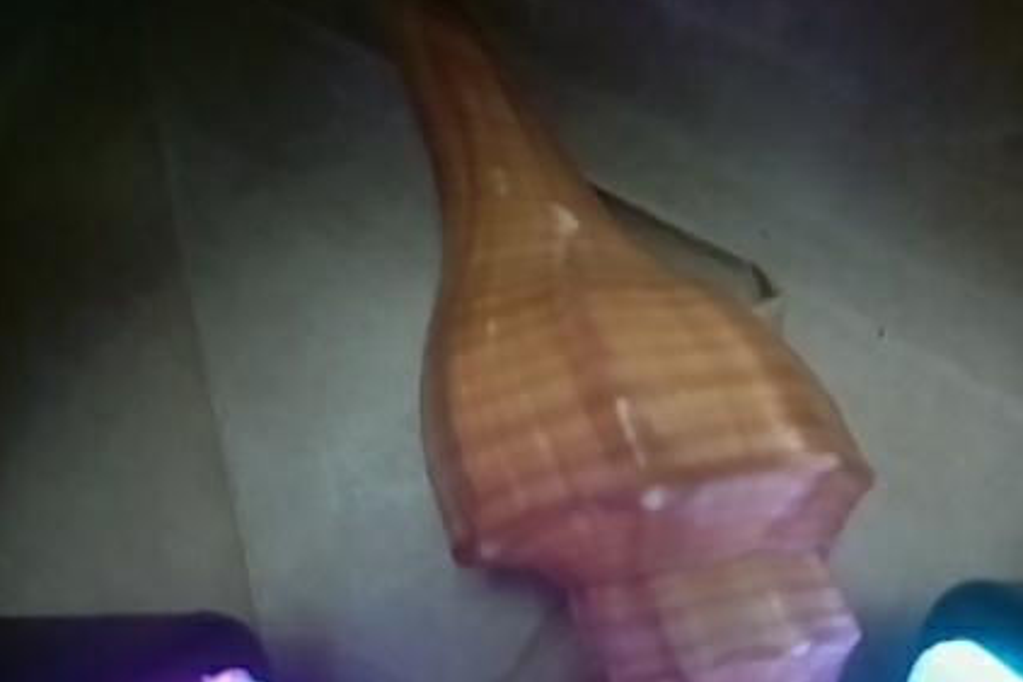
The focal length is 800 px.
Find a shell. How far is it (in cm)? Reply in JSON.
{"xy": [632, 446], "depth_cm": 5.4}
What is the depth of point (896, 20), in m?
0.07
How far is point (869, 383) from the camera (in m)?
0.09
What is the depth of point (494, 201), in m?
0.07
